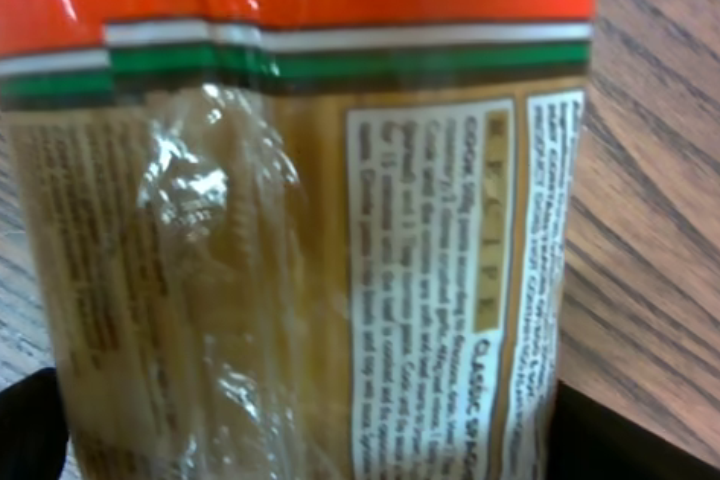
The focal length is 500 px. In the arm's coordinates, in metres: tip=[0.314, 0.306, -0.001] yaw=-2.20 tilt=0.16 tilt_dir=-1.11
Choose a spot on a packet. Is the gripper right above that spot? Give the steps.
Packet: pixel (286, 249)
Going straight down, the gripper lands at: (292, 379)
Gap right in the image ~ -0.002 m
Gap up in the image ~ 0.039 m
Image right, in the arm's axes = (cos(yaw), sin(yaw)) = (cos(-2.20), sin(-2.20)) = (-0.589, -0.808)
Image up, in the arm's axes = (-sin(yaw), cos(yaw)) = (0.808, -0.589)
Move = gap right * image right + gap up * image up = -0.002 * (-0.589, -0.808) + 0.039 * (0.808, -0.589) = (0.033, -0.021) m
Goal = tip + move = (0.314, 0.306) + (0.033, -0.021) = (0.347, 0.285) m
Length of the move = sqrt(0.033**2 + (-0.021)**2) = 0.039 m
Lined up (within 0.02 m)? 0.039 >= 0.02, so no
